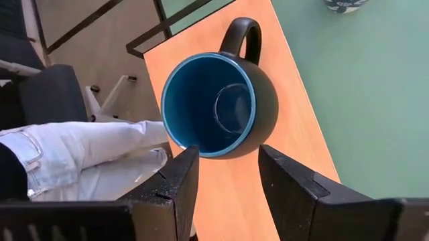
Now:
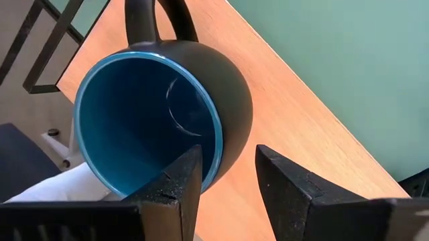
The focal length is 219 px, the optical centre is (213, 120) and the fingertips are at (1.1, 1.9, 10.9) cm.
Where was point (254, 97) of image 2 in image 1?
[279, 116]
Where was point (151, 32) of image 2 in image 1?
[236, 49]
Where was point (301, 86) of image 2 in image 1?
[314, 124]
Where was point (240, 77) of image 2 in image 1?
[276, 100]
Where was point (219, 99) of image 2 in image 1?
[260, 107]
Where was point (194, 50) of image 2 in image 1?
[256, 70]
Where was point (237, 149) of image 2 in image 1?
[253, 144]
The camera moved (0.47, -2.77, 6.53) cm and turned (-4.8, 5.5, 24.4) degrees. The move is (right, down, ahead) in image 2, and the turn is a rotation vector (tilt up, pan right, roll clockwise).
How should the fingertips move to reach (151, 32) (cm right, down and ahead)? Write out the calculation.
Same point in image 1: (236, 49)
Lens distortion: small
Without the rotation = (236, 49) rotated by (4.8, -5.5, -24.4) degrees = (180, 30)
Disparity in x = 180 - 151 = 29 px
Pixels from centre = 180 - 213 = -33 px
Depth = (focal length × move right - pixels from centre × move ahead) / disparity = (219 × 0.47 - (-33) × 6.53) / 29 = (102.93 - (-215.49)) / 29 = 318.42 / 29 = 11.0 cm
Right of the camera = (x - centre x) × depth / focal length = (151 - 213) × 11.0 / 219 = -3.1 cm
Down from the camera = (y - centre y) × depth / focal length = (32 - 120) × 11.0 / 219 = -4.4 cm
Offset = (right, down, depth) - fingertips = (-3.1, -4.4, 11.0) - (1.1, 1.9, 10.9) = (-4.2, -6.3, 0.1) cm
Between the fingers? no
